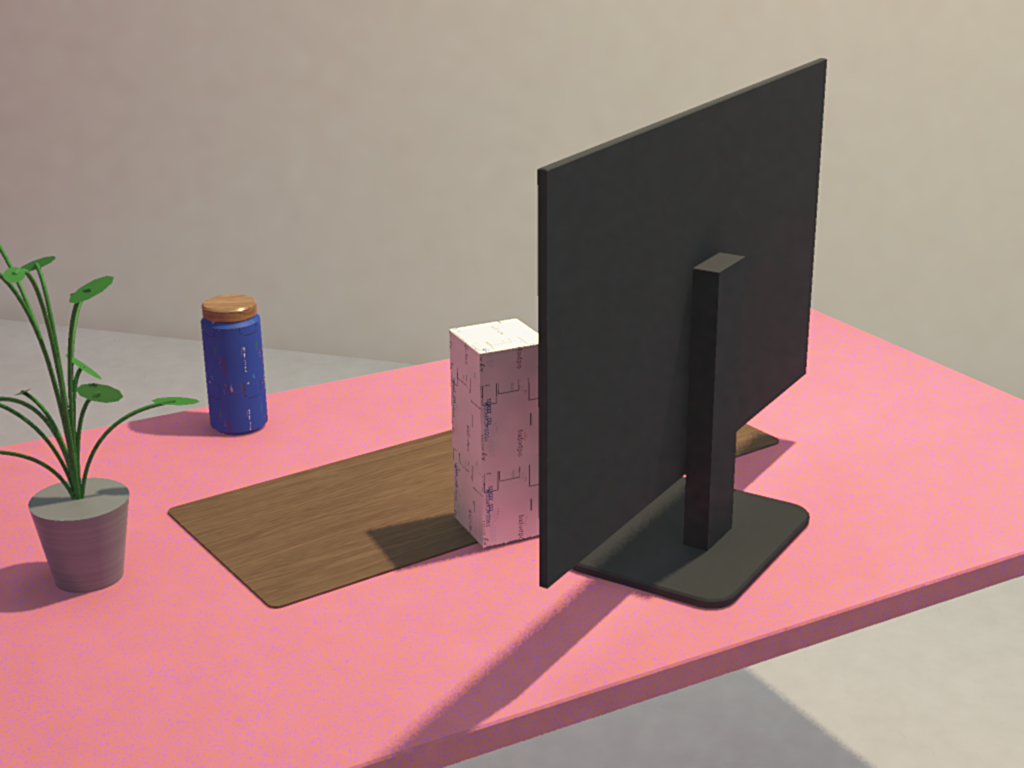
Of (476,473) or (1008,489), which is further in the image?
(1008,489)

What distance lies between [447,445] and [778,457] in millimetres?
358

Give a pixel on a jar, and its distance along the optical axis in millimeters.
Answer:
(234, 364), 1623 millimeters

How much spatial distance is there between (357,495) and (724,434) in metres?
0.390

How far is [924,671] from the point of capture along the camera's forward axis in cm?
267.0

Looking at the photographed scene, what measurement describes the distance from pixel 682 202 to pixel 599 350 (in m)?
0.167

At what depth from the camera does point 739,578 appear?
1.324 meters

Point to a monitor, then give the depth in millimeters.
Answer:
(674, 338), 1283 millimeters

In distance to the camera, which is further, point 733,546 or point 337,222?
point 337,222

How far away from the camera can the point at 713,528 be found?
137.4 centimetres

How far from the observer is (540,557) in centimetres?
116.0

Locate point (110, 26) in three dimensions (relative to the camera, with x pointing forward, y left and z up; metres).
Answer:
(4.072, 1.105, 0.984)

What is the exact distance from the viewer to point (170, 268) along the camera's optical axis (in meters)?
4.291

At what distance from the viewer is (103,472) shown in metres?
1.571

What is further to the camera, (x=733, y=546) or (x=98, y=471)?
(x=98, y=471)

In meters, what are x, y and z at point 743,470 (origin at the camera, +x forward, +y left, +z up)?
(1.559, -0.244, -0.091)

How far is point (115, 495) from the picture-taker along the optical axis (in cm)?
133.7

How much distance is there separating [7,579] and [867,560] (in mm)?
793

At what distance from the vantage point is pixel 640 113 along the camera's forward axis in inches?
145.38
